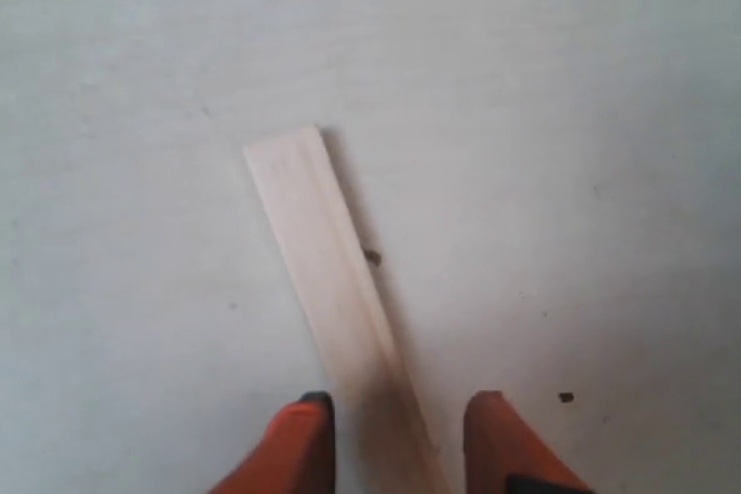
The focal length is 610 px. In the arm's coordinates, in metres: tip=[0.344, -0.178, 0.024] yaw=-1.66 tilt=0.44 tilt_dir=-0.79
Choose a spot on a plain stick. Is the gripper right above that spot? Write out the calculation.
Plain stick: at (355, 350)
Going straight down, the gripper lands at: (369, 401)
Offset right in the image ≈ -0.003 m
Offset up in the image ≈ 0.012 m
Image right, in the arm's axes = (cos(yaw), sin(yaw)) = (cos(-1.66), sin(-1.66)) = (-0.089, -0.996)
Image up, in the arm's axes = (-sin(yaw), cos(yaw)) = (0.996, -0.089)
Move = offset right × image right + offset up × image up = -0.003 × (-0.089, -0.996) + 0.012 × (0.996, -0.089) = (0.012, 0.002) m
Target = tip + move = (0.344, -0.178) + (0.012, 0.002) = (0.356, -0.176) m
Distance to move = √(0.012² + 0.002²) = 0.012 m
Lined up (within 0.02 m)? 0.012 < 0.02, so yes
